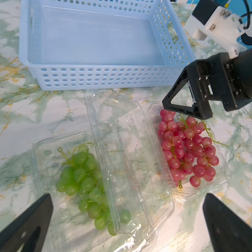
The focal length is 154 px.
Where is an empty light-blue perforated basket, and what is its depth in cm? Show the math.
Pixel: (106, 80)
Opposite edges: (19, 38), (186, 38)
Span in the image = 186 − 19 = 167 px
Real span ≈ 34.2 cm
Distance from the camera = focal length × real span / span in the image = 154 × 34.2 / 167 = 31.5 cm
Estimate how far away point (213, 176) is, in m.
0.277
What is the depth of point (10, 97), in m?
0.285
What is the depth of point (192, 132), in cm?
29.9
